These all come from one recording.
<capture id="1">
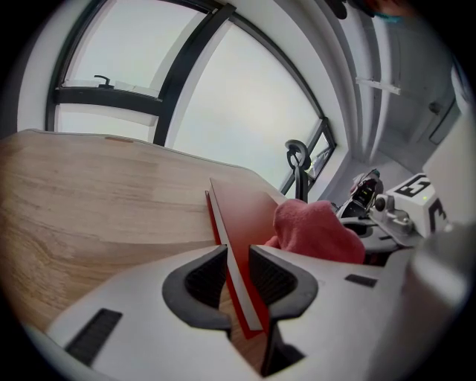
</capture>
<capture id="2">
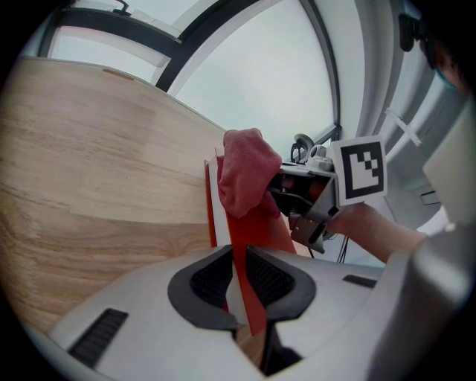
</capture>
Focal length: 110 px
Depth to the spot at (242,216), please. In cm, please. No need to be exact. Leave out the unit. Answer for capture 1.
17

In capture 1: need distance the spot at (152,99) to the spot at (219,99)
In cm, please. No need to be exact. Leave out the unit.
46

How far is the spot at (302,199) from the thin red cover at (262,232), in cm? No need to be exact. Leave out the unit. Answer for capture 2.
7

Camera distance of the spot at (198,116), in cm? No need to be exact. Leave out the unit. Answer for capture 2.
33

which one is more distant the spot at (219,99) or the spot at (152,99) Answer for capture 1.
spot at (219,99)

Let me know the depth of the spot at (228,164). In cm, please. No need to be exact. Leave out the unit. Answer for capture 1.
57

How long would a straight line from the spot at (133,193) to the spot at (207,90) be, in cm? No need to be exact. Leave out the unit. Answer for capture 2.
83

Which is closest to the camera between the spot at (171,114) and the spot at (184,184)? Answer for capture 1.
spot at (184,184)

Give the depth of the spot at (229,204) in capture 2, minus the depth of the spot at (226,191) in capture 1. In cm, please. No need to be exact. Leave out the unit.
-10

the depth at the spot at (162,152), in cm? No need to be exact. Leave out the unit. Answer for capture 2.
15

